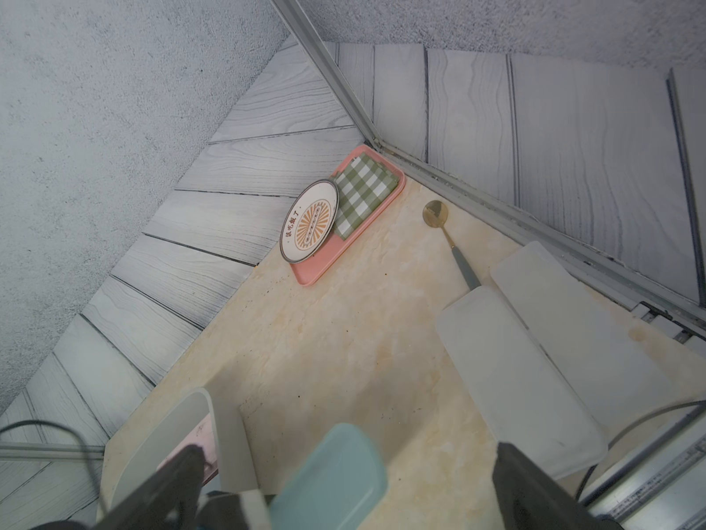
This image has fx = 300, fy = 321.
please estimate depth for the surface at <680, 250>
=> 29.7 cm
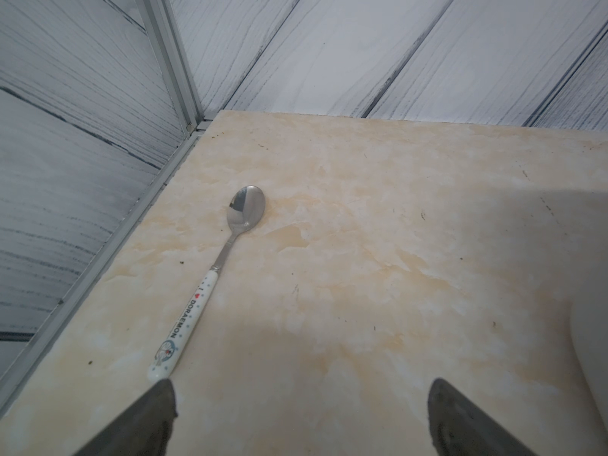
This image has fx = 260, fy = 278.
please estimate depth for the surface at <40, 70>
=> 22.8 cm
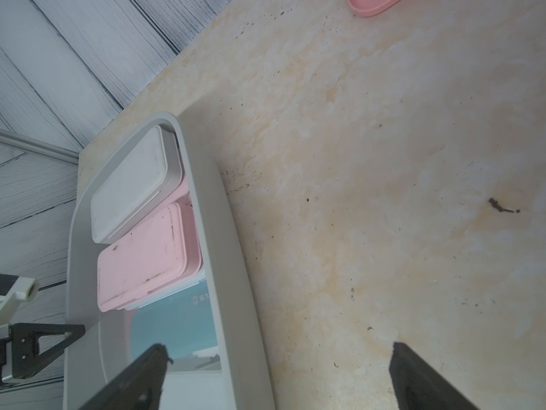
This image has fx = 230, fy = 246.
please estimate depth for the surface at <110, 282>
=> 33.5 cm
